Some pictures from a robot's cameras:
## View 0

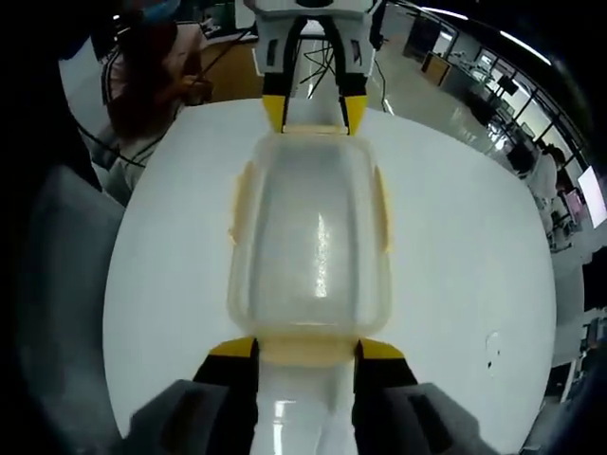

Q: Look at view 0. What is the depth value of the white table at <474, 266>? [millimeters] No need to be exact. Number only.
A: 228
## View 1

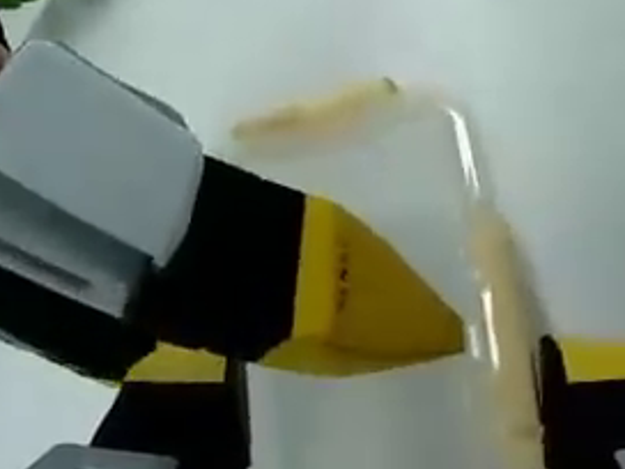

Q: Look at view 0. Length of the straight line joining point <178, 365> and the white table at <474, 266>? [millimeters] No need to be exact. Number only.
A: 424
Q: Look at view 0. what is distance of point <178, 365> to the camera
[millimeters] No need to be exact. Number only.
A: 158
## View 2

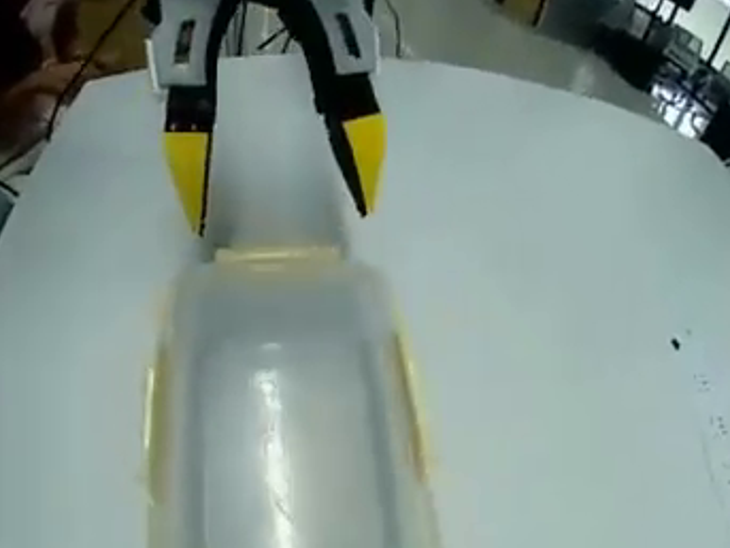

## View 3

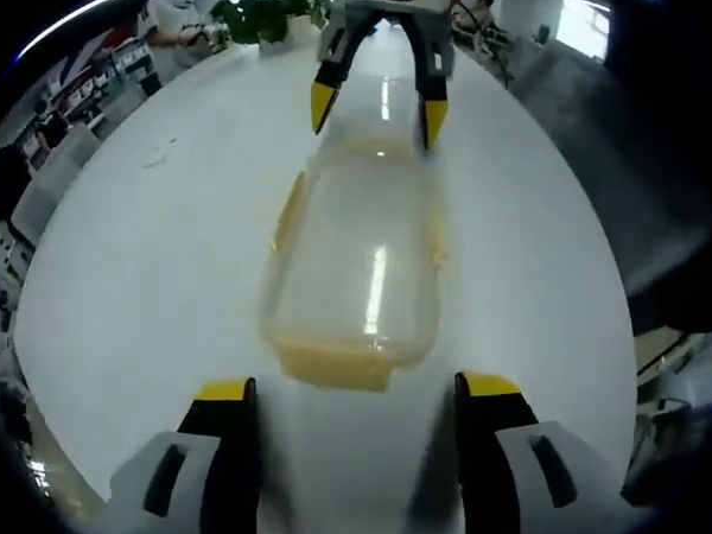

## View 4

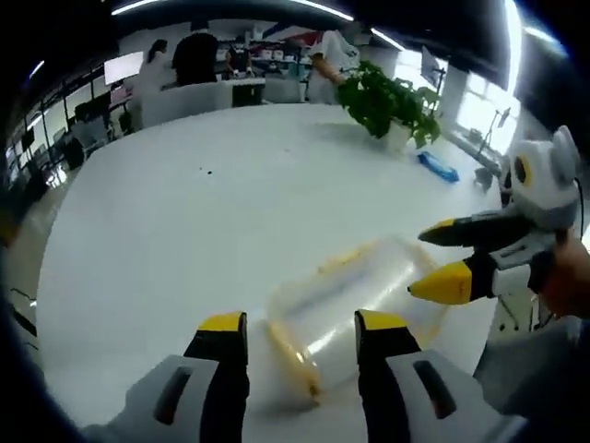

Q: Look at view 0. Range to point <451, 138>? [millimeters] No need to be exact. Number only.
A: 351
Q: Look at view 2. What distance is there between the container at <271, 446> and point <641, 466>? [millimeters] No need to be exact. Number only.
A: 253
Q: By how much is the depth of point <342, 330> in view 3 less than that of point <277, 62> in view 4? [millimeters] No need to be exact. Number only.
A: 2783
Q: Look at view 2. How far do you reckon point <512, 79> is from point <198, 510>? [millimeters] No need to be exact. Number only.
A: 712
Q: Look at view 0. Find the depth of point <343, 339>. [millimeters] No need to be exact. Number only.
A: 109
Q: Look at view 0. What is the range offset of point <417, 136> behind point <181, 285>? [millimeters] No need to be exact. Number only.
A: 133
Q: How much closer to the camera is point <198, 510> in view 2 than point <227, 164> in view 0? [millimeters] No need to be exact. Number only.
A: 59
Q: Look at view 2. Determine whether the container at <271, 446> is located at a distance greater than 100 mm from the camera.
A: yes
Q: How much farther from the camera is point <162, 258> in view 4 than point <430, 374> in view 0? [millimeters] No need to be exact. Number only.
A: 47
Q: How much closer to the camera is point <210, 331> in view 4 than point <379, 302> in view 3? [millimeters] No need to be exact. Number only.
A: 81
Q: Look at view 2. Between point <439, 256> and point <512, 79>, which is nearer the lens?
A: point <439, 256>
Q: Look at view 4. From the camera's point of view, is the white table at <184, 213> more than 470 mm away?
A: no
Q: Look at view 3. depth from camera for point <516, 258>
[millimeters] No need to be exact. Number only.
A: 167
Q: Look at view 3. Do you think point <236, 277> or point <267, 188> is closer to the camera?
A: point <236, 277>
